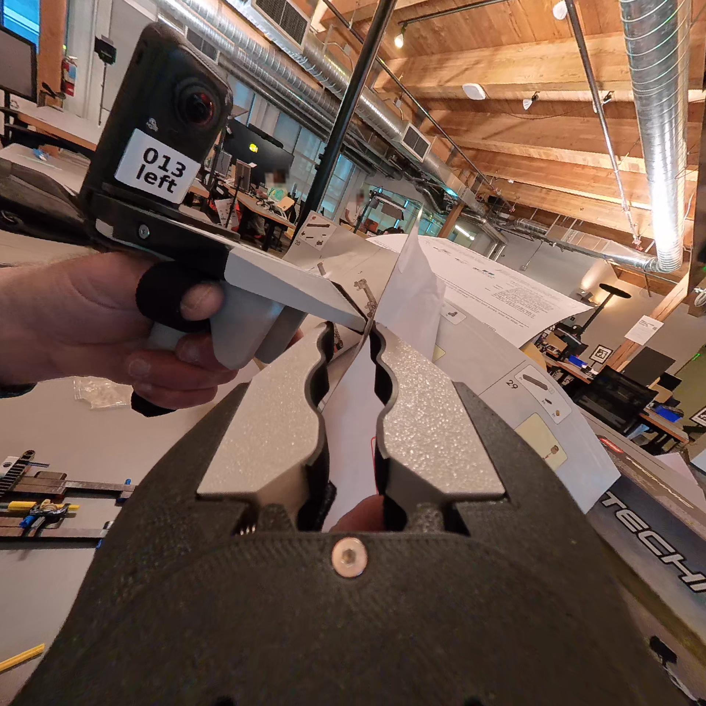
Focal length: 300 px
distance camera to the spot at <401, 3>: 291.1 cm
direct distance the spot at <166, 332>–the spot at <401, 3>: 442.4 cm
camera distance difference the spot at <56, 45> vs the spot at <102, 154>: 302.0 cm
the spot at <328, 227> distance from lens: 43.8 cm
the spot at <166, 332> range from camera: 16.6 cm
measured distance the spot at <159, 226> to the spot at <102, 154>: 8.4 cm
the spot at <521, 139> depth from viewpoint: 425.5 cm
the spot at <159, 226> depth value: 12.3 cm
